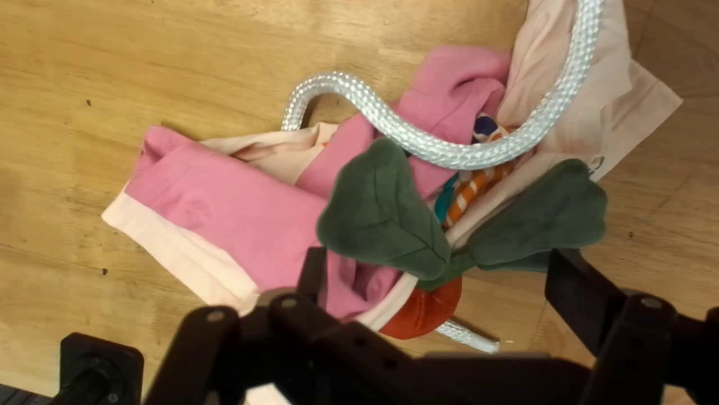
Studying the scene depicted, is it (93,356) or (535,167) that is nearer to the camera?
(535,167)

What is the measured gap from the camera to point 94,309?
1.236 ft

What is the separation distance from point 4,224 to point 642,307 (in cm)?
46.8

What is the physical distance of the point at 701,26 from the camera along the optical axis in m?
0.26

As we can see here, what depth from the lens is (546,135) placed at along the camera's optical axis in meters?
0.24

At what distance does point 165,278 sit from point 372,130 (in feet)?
0.80

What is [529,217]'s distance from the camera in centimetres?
22.3

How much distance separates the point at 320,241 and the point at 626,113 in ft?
0.71

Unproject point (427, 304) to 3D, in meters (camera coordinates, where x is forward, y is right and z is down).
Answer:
(0.271, 0.044, 0.065)

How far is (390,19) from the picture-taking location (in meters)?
0.29

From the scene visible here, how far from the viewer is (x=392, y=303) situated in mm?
244

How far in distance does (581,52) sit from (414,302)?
17.6 centimetres

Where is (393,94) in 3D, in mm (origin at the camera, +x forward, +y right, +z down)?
(298, 23, -80)

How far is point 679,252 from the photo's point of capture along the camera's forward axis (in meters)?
0.30

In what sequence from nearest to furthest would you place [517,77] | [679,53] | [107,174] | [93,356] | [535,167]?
[535,167] → [517,77] → [679,53] → [107,174] → [93,356]

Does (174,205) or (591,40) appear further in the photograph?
(174,205)

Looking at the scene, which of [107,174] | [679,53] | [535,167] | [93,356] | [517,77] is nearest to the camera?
[535,167]

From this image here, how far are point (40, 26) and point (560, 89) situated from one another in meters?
0.38

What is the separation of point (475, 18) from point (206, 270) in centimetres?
27.9

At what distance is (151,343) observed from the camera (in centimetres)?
37.8

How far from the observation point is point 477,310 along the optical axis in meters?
0.33

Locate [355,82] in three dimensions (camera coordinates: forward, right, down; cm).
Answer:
(22.7, -0.3, -6.8)

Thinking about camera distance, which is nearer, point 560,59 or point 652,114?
point 560,59
